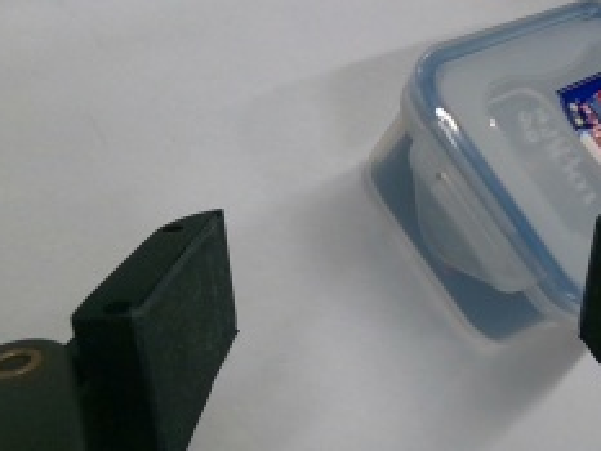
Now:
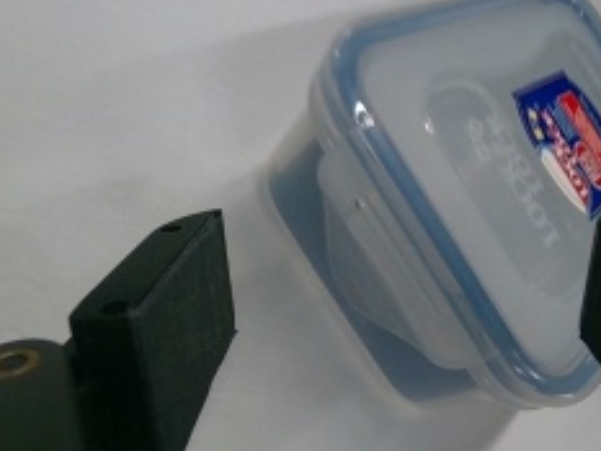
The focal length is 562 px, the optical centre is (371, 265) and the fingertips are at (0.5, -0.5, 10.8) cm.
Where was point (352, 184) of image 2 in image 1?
[434, 161]
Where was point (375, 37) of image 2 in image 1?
[449, 56]
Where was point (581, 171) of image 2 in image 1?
out of view
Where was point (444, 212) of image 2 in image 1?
[503, 178]
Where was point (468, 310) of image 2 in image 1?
[523, 245]
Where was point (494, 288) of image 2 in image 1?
[543, 232]
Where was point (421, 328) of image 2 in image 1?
[489, 264]
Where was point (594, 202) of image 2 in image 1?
out of view
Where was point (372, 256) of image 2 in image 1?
[450, 214]
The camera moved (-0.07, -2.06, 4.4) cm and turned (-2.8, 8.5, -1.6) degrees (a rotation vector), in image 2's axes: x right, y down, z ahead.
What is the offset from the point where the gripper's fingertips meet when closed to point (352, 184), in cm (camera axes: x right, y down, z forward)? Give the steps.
Match in image 1: (434, 161)
Lens distortion: small
Corrected for the turn = (434, 161) rotated by (2.8, -8.5, 1.6) degrees = (354, 134)
Disparity in y = 134 - 184 = -50 px
Pixels from centre = 134 - 265 = -131 px
Depth = (focal length * move down - pixels from centre * move ahead) / disparity = (562 * (-2.06) - (-131) * 4.4) / (-50) = (-1157.72 - (-576.4)) / (-50) = -581.32 / (-50) = 11.6 cm
Right of the camera = (x - centre x) * depth / focal length = (352 - 371) * 11.6 / 562 = -0.4 cm
Down from the camera = (y - centre y) * depth / focal length = (184 - 265) * 11.6 / 562 = -1.7 cm
From the fingertips = (right, down, depth) - fingertips = (-0.4, -1.7, 11.6) - (0.5, -0.5, 10.8) = (-0.9, -1.2, 0.8) cm
Between the fingers? maybe
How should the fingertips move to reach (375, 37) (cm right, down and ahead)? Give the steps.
Match in image 1: (449, 56)
Lens distortion: small
Corrected for the turn = (449, 56) rotated by (2.8, -8.5, 1.6) degrees = (372, 28)
Disparity in y = 28 - 37 = -9 px, too small to triangulate
Depth ≈ 11.7 cm
Right of the camera = (x - centre x) * depth / focal length = (375 - 371) * 11.7 / 562 = 0.1 cm
Down from the camera = (y - centre y) * depth / focal length = (37 - 265) * 11.7 / 562 = -4.7 cm
From the fingertips = (right, down, depth) - fingertips = (0.1, -4.7, 11.7) - (0.5, -0.5, 10.8) = (-0.4, -4.2, 0.9) cm
Between the fingers? no
